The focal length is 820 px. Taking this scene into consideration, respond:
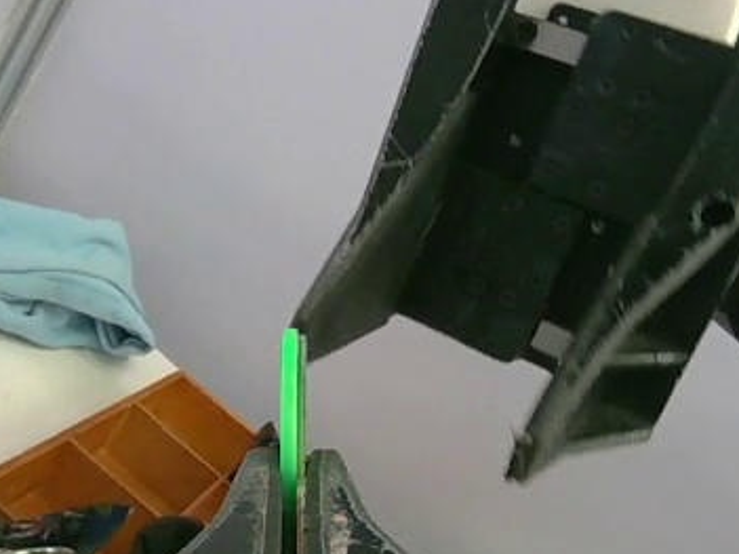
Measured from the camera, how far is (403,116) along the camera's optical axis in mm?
223

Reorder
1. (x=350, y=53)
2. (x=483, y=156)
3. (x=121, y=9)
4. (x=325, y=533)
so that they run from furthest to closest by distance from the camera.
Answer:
(x=121, y=9) > (x=350, y=53) > (x=483, y=156) > (x=325, y=533)

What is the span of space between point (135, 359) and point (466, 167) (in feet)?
1.736

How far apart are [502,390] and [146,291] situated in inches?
14.45

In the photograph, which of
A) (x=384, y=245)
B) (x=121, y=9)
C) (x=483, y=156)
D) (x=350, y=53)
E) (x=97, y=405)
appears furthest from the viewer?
(x=121, y=9)

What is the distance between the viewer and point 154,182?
0.816m

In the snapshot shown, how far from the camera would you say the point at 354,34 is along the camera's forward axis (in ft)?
2.475

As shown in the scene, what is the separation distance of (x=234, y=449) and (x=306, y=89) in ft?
1.119

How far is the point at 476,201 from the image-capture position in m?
0.247

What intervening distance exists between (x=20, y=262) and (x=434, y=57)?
18.67 inches

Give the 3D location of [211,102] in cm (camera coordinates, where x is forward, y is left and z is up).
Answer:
(79.5, 15.2, 16.6)

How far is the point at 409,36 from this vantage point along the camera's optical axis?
2.433 feet

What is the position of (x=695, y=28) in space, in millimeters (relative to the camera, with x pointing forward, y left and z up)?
(240, -89, 68)

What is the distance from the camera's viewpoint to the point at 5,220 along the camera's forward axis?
64.0cm

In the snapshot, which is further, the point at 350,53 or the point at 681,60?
the point at 350,53

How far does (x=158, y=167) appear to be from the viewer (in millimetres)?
814

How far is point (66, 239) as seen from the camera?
2.217 ft

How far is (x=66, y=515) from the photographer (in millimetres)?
364

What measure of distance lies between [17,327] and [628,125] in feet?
1.667

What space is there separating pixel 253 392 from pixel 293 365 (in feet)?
2.239

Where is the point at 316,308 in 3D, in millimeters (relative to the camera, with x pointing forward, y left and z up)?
(186, 12, -7)

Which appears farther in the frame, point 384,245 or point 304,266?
point 304,266
